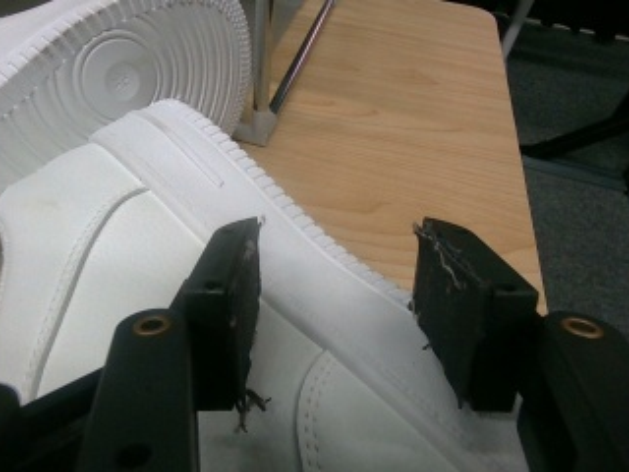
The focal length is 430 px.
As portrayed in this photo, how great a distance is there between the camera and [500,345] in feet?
0.245

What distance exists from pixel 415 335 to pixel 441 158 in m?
0.226

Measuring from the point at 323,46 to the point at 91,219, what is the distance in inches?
12.50

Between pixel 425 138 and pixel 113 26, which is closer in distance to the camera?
pixel 113 26

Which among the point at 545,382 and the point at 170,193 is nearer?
the point at 545,382

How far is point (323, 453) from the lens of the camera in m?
0.093

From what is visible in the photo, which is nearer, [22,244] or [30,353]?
[30,353]

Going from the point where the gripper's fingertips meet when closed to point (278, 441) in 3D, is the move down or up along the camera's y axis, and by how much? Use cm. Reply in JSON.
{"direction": "down", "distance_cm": 3.6}

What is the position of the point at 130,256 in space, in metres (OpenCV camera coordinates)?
(-0.050, 0.006, 0.113)

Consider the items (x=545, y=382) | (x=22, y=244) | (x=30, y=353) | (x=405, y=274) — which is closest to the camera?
(x=545, y=382)

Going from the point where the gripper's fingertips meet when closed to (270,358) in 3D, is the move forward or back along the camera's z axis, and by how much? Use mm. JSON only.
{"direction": "back", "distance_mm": 21}

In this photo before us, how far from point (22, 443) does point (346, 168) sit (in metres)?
0.244

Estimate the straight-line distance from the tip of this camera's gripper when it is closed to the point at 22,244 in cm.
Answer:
8.7

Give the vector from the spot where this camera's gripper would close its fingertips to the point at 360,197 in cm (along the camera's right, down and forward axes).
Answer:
(2.4, -3.0, 15.2)

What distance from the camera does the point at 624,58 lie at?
73.67 inches

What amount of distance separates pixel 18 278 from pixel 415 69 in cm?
34.9

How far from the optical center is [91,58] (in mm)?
156

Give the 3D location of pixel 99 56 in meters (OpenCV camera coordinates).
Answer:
(-0.082, -0.068, 0.158)

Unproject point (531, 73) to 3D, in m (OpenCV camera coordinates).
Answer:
(0.840, -0.629, 1.683)

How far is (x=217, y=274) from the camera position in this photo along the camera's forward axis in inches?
2.95

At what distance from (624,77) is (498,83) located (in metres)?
1.823

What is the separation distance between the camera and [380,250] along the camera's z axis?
0.786 feet

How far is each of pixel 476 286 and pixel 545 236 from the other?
1.191 metres

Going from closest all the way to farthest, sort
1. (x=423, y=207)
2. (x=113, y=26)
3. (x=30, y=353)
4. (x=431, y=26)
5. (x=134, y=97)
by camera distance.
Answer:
(x=30, y=353) < (x=113, y=26) < (x=134, y=97) < (x=423, y=207) < (x=431, y=26)

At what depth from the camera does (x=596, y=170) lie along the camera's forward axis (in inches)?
51.61

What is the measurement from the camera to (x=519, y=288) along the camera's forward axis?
0.237 feet

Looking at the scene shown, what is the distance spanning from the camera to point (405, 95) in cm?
34.5
